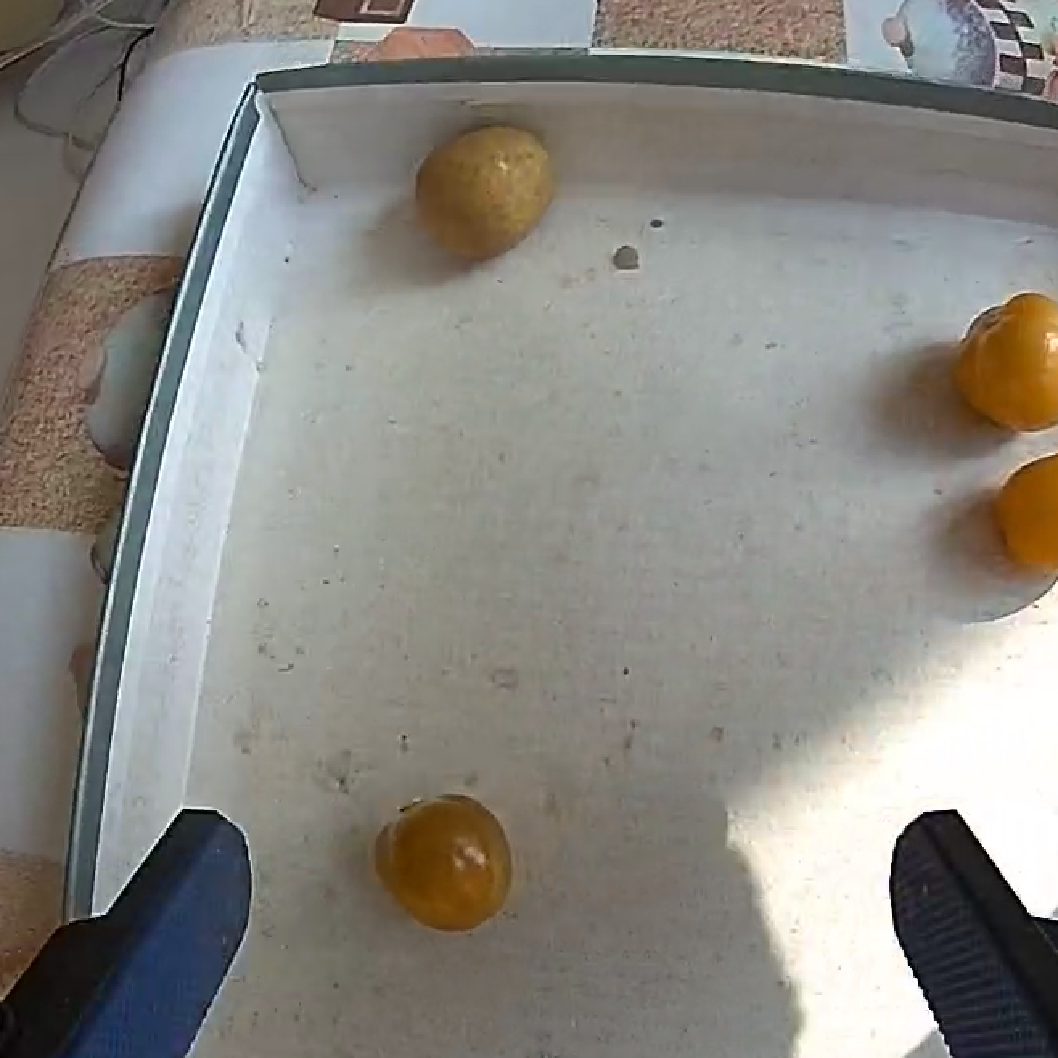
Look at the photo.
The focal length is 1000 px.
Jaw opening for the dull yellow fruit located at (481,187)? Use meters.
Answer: 0.028 m.
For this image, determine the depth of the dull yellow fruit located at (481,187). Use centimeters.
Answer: 17.7 cm.
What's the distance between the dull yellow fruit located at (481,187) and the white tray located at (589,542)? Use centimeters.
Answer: 7.0 cm.
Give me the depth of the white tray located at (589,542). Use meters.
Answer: 0.178 m.
